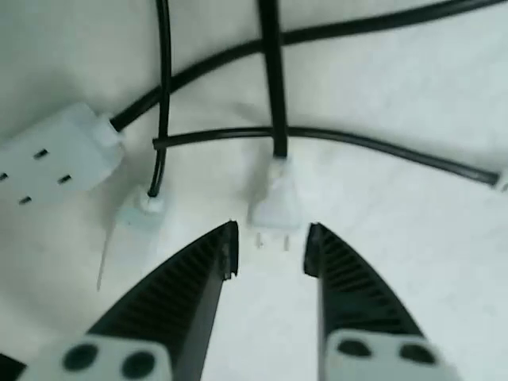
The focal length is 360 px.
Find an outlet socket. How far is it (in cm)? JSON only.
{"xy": [55, 155], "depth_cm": 13.2}
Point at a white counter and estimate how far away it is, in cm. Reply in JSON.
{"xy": [413, 239], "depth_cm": 16.5}
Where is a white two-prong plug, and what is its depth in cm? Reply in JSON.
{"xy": [274, 205], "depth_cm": 15.6}
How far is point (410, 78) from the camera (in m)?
0.125
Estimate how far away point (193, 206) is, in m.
0.165
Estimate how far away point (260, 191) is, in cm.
15.6
